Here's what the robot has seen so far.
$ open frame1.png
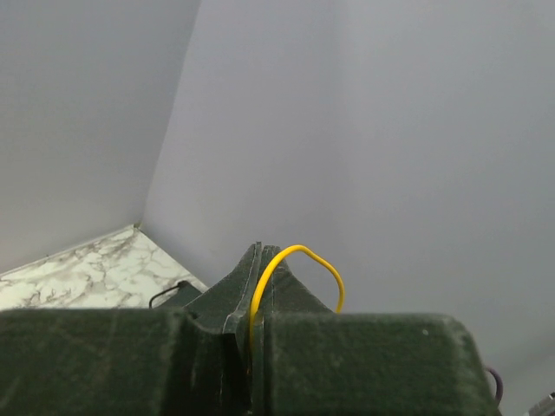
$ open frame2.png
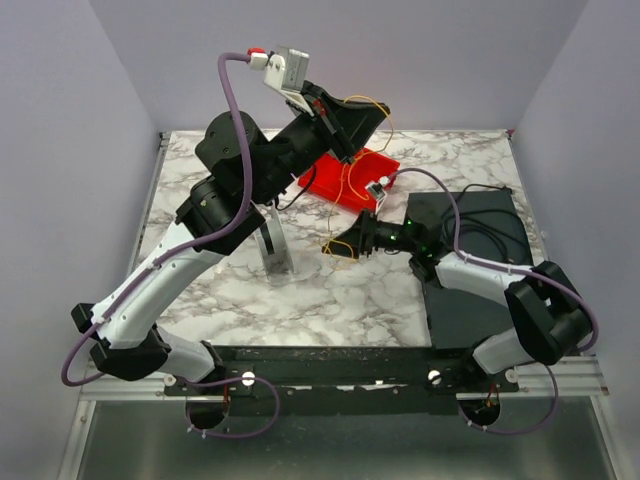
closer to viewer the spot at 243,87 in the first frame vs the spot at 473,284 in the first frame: spot at 473,284 in the first frame
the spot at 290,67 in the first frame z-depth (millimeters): 701
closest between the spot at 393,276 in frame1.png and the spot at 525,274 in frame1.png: spot at 525,274 in frame1.png
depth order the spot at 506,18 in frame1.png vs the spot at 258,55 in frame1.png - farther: spot at 258,55 in frame1.png
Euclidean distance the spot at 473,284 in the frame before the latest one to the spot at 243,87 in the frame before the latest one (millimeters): 631
